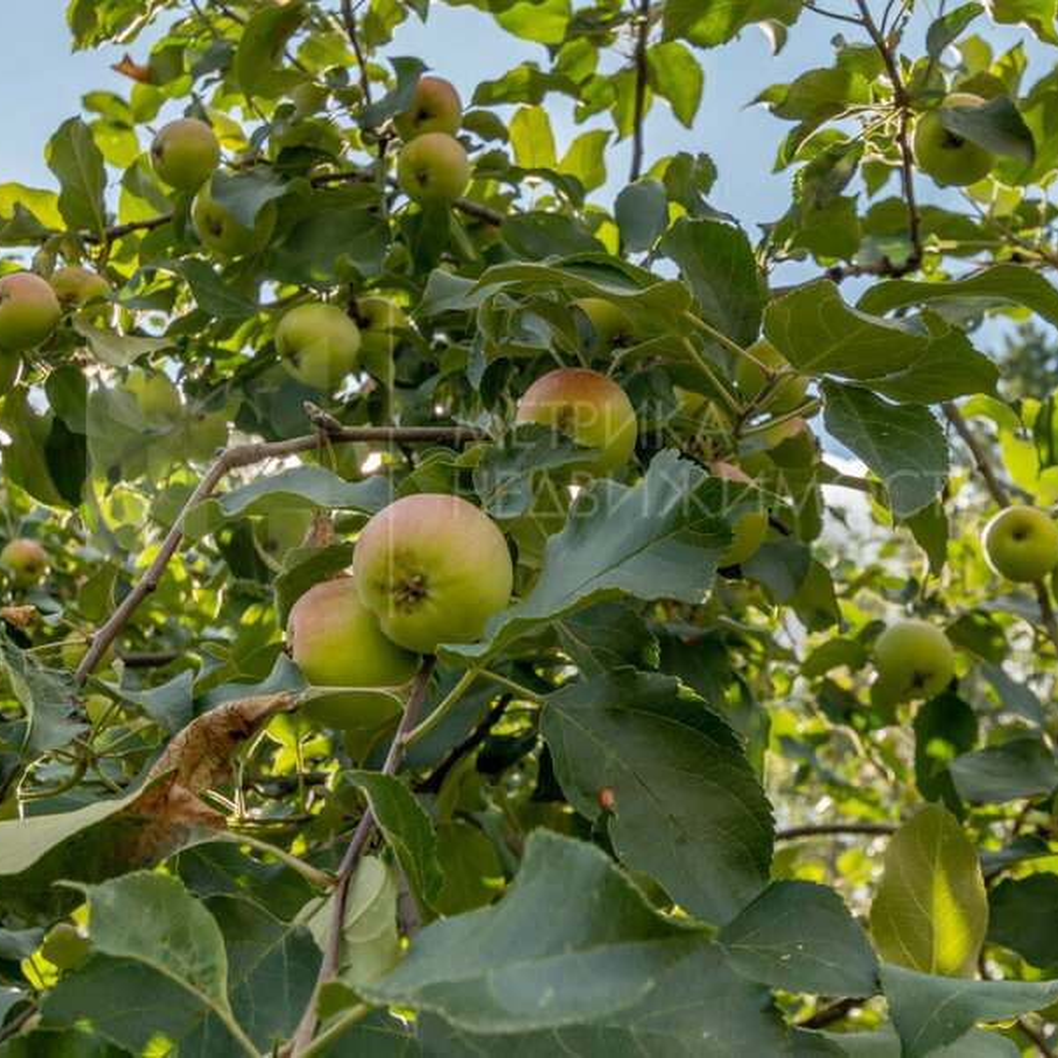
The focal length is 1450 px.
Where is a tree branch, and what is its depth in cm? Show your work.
Position in the image: (357, 858)
Opposite edges: (295, 1053), (432, 655)
Apparent size = √((432 - 295)² + (1053 - 655)²) = 421 px
True size ≈ 13.7 cm
Distance from the camera = focal length · true size / apparent size = 1450 · 13.7 / 421 = 47.2 cm
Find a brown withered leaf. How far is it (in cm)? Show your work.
Position in the image: (206, 757)
Opposite edges: (148, 814), (271, 693)
Apparent size = √((271 - 148)² + (814 - 693)²) = 173 px
True size ≈ 6.0 cm
Distance from the camera = focal length · true size / apparent size = 1450 · 6.0 / 173 = 50.3 cm
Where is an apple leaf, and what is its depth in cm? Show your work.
Position in the image: (541, 950)
Opposite edges: (365, 995), (702, 927)
Apparent size = √((702 - 365)² + (995 - 927)²) = 344 px
True size ≈ 8.3 cm
Distance from the camera = focal length · true size / apparent size = 1450 · 8.3 / 344 = 35.0 cm
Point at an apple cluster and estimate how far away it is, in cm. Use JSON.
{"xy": [13, 328], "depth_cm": 83.6}
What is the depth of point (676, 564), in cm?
49.3
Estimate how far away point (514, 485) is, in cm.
59.9
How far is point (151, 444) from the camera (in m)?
1.020
